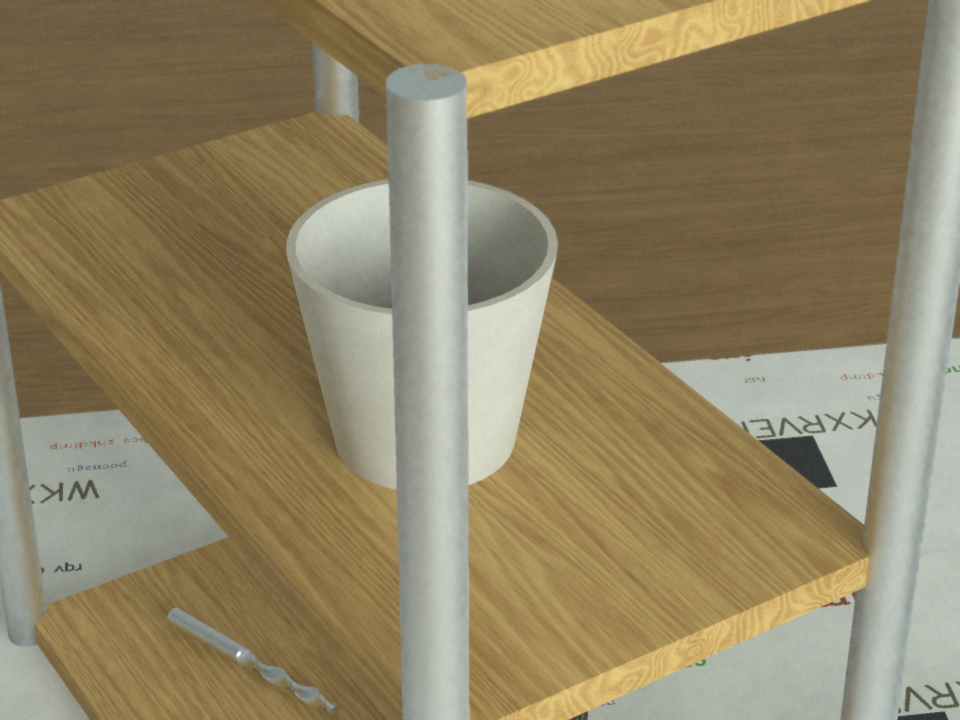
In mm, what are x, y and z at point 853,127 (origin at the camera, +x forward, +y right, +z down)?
(3038, 517, -322)

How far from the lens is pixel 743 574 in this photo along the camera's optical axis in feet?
2.238

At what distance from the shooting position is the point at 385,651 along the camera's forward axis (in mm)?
652

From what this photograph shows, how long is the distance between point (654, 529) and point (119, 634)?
1.161ft

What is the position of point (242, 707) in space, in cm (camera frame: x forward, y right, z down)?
(93.4, -10.1, 14.8)

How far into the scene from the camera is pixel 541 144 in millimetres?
2997

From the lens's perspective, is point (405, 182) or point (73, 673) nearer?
point (405, 182)

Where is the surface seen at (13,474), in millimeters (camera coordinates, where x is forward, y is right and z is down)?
(934, -198, 49)

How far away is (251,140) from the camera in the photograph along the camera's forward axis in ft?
3.015

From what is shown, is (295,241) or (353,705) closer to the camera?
(295,241)

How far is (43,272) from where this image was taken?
831mm

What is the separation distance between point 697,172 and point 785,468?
2.230 meters

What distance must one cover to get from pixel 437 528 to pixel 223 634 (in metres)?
0.419

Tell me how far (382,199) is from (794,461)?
0.428 meters

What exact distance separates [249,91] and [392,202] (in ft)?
8.706

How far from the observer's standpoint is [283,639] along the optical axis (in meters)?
0.971

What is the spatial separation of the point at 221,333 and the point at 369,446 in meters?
0.111

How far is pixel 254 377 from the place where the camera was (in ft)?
2.535

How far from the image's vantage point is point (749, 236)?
2.792 meters

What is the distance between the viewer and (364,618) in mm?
665

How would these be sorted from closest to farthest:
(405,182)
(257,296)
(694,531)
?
1. (405,182)
2. (694,531)
3. (257,296)

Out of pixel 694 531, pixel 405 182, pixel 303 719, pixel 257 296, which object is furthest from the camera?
pixel 303 719

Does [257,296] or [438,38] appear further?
[257,296]
